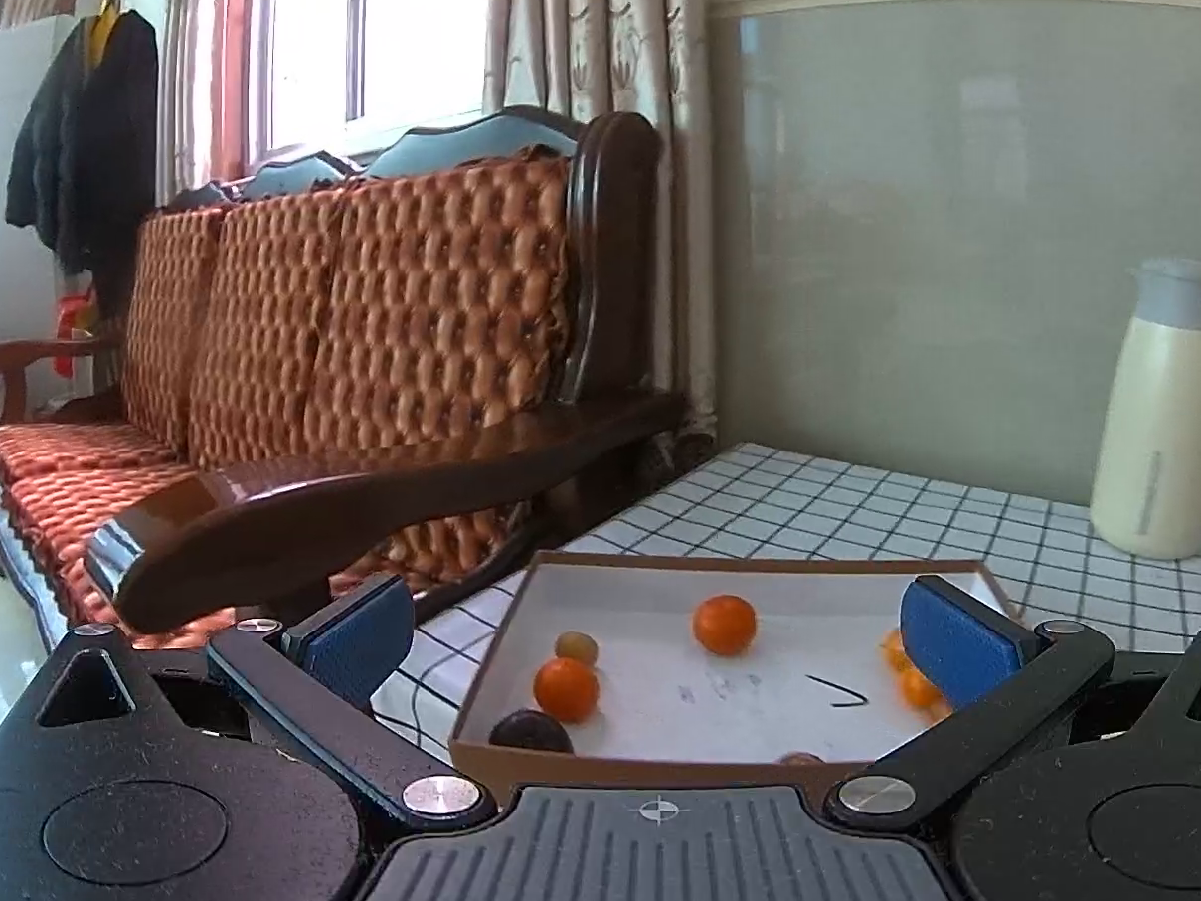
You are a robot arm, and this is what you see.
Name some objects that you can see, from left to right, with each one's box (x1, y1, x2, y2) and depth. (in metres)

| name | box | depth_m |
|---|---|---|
| black jacket | [5, 12, 158, 315] | 1.595 |
| white tray | [451, 554, 1013, 766] | 0.452 |
| dark purple round fruit | [489, 708, 574, 754] | 0.361 |
| orange fruit | [533, 657, 600, 723] | 0.410 |
| small brown round fruit | [554, 631, 599, 668] | 0.458 |
| orange fruit | [692, 595, 757, 656] | 0.470 |
| orange fruit | [898, 664, 942, 710] | 0.419 |

